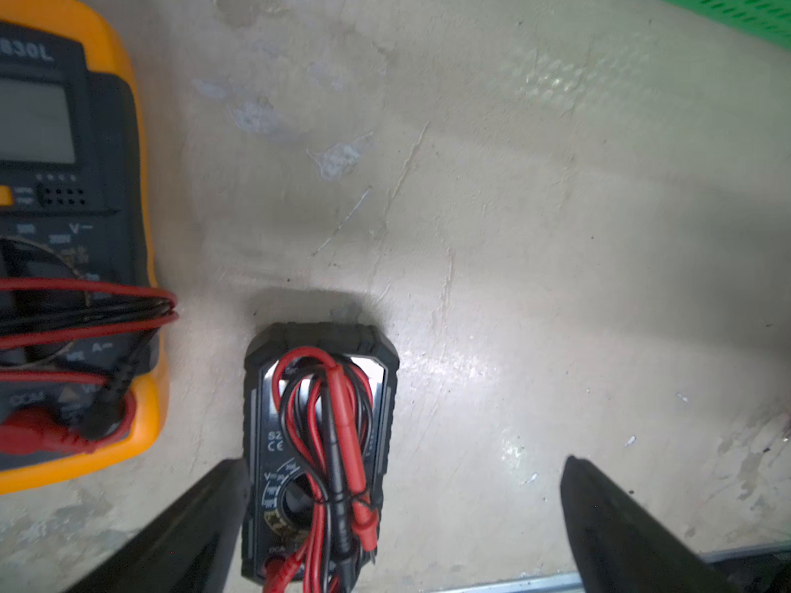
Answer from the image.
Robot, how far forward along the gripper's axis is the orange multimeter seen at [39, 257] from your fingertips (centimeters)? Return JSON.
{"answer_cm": 3.2}
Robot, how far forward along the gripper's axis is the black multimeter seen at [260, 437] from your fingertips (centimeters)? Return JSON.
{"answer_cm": 3.6}
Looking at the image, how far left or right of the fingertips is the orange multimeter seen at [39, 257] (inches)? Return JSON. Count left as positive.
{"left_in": 4.4}
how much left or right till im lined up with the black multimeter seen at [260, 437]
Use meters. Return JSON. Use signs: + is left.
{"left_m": 0.061}
